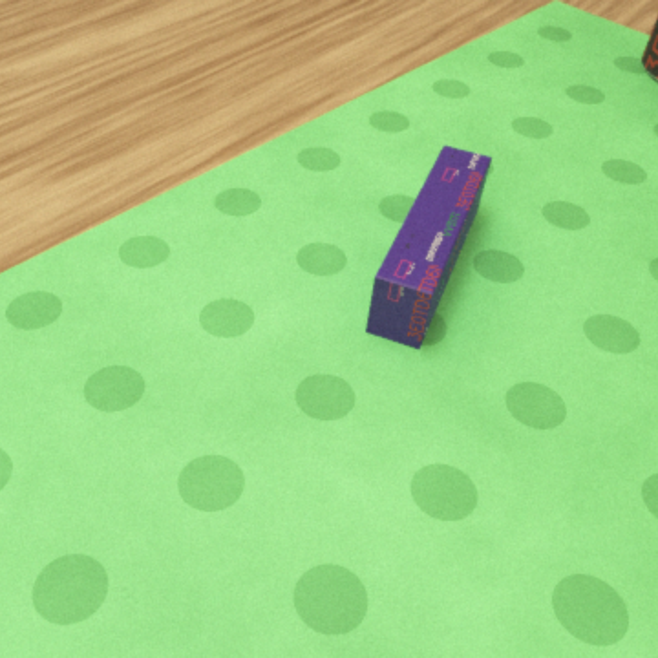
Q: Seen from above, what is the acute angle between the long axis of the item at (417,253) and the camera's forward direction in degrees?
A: Around 16°
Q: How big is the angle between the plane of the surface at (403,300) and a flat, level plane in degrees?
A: Around 90°
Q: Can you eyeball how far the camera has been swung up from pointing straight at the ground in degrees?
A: Around 45°
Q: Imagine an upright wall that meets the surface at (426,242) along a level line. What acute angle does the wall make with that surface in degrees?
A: Around 90°
